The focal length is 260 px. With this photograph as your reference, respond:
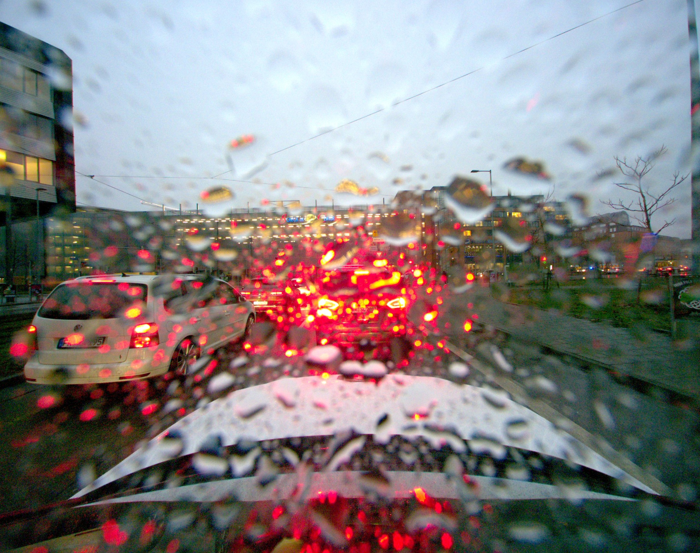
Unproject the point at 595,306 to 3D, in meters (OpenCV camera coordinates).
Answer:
(8.26, 1.07, 8.97)

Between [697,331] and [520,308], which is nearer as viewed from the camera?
[697,331]

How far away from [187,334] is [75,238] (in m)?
113

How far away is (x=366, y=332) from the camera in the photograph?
4.73m

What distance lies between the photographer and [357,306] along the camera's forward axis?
4.85 metres

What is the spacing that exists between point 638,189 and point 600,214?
1.17 m

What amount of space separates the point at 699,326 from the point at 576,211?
11149 mm

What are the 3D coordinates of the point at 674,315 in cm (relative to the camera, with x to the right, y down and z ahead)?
(628, 78, 515)

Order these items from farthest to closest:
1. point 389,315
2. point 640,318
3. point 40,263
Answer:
point 40,263 → point 640,318 → point 389,315

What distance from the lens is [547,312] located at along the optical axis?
27.7ft

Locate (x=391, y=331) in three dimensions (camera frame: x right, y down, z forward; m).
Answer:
(0.68, 1.01, 4.78)

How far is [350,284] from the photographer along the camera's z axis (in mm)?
4871

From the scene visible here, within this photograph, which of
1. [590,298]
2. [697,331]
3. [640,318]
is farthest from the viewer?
[590,298]

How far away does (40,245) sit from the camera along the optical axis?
2079 cm

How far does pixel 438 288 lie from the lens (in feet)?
76.6

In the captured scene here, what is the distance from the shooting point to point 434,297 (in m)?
15.4

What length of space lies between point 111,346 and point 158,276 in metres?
1.04

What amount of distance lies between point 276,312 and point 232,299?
163 inches

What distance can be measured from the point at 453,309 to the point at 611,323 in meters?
4.72

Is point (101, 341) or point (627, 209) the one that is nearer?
point (101, 341)

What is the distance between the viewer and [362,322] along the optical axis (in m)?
4.74

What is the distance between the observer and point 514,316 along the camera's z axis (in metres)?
8.38

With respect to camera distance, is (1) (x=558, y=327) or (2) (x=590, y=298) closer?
(1) (x=558, y=327)
